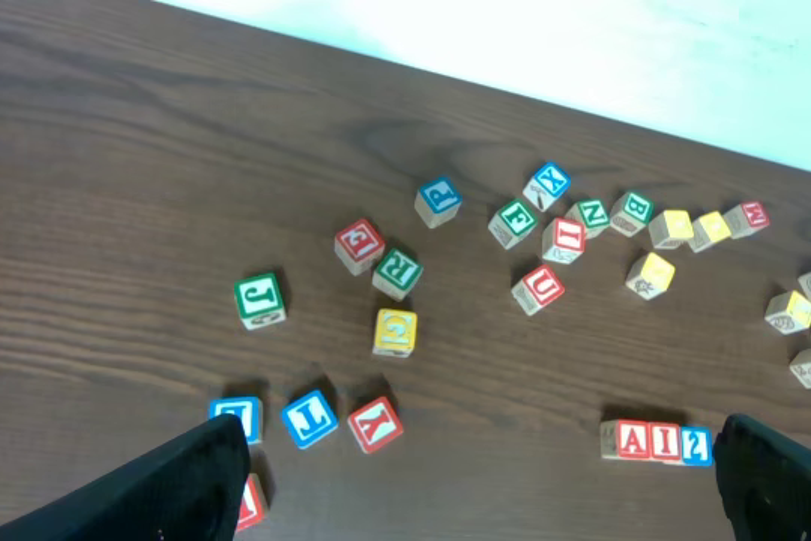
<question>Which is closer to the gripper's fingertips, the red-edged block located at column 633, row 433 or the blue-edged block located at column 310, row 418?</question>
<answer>Pretty sure it's the blue-edged block.</answer>
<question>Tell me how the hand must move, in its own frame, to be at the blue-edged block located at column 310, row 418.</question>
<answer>Shift 11.8 cm to the left, 17.1 cm down and 19.0 cm forward.</answer>
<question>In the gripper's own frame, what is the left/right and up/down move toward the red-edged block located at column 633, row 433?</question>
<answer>The alignment correction needed for the red-edged block located at column 633, row 433 in the tool frame is 12.8 cm to the right and 22.5 cm down.</answer>
